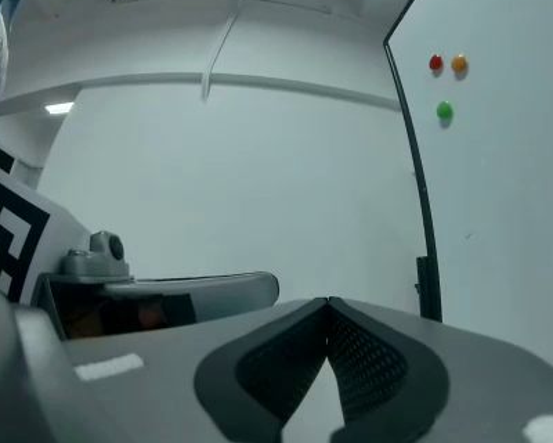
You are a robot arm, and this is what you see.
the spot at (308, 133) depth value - 1023mm
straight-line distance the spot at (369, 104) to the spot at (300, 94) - 435mm
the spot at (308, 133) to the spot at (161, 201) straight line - 790mm
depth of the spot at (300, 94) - 1078mm
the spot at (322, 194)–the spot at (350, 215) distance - 164mm
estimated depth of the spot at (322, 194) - 952mm
